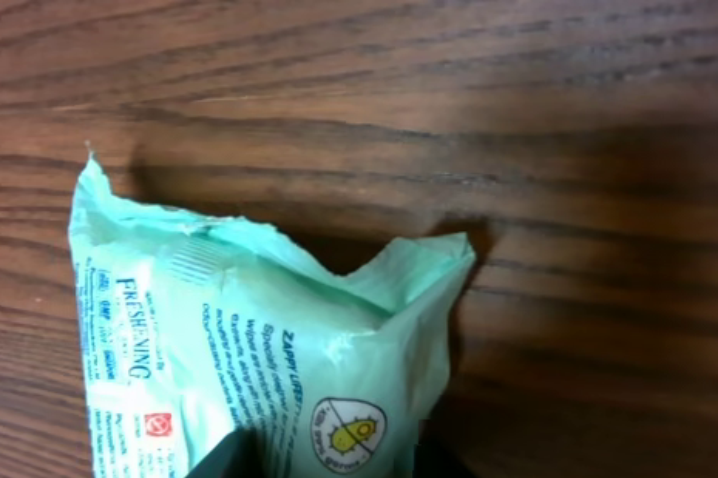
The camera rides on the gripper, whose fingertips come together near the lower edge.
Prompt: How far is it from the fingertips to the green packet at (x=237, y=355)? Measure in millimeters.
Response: around 28 mm

